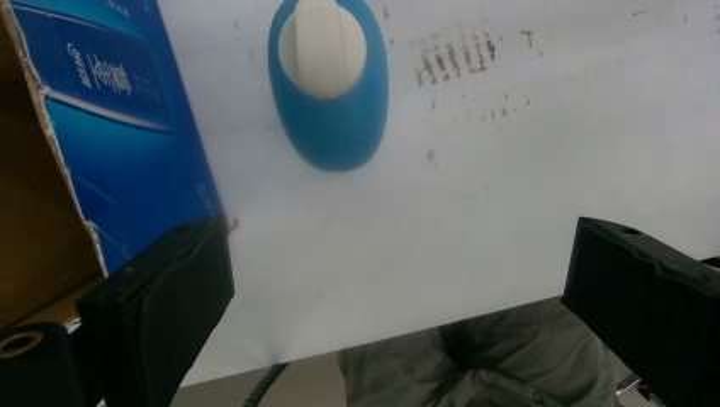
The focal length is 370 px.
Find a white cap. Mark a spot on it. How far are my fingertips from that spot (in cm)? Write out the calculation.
Where the fingertips would meet: at (391, 228), depth ≈ 11.4 cm
White cap: at (321, 46), depth ≈ 12.9 cm
Forward = object depth − fingertip depth = 12.9 − 11.4 = 1.5 cm
Right of the fingertips ≈ -2.3 cm
Down from the fingertips ≈ -6.3 cm
Straight-line distance = √(forward² + right² + down²) = √(1.5² + (-2.3)² + (-6.3)²) = 6.9 cm
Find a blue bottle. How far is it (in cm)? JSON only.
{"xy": [331, 90], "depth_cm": 14.1}
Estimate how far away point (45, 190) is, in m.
0.260
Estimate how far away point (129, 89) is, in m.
0.230
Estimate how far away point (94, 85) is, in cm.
19.6
